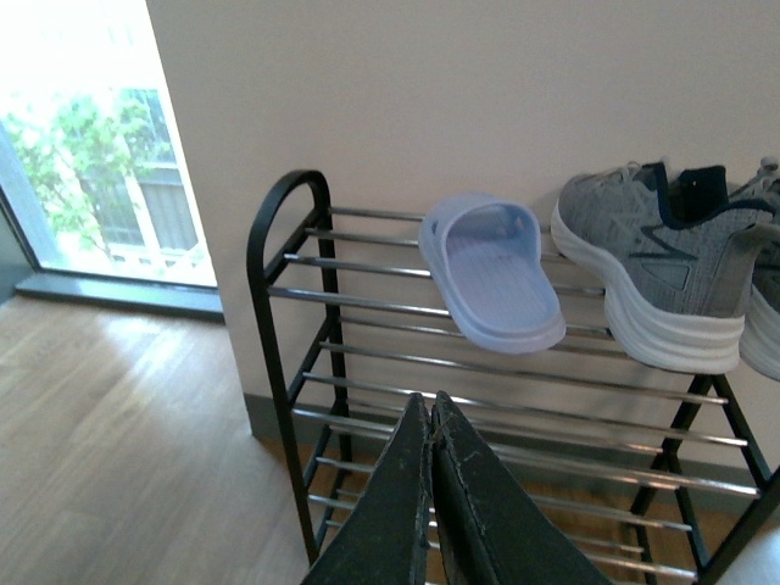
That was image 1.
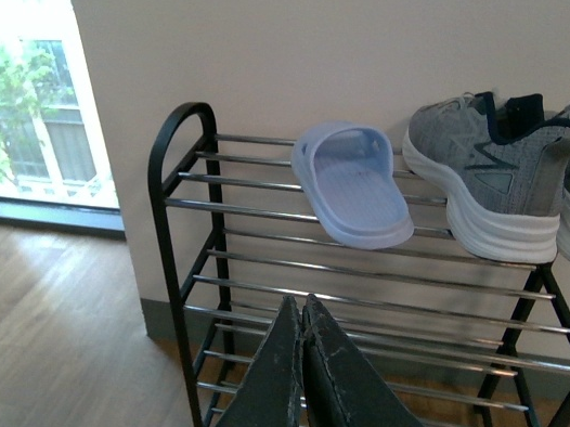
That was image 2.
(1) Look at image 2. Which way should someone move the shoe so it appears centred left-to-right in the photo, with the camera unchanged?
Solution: Left.
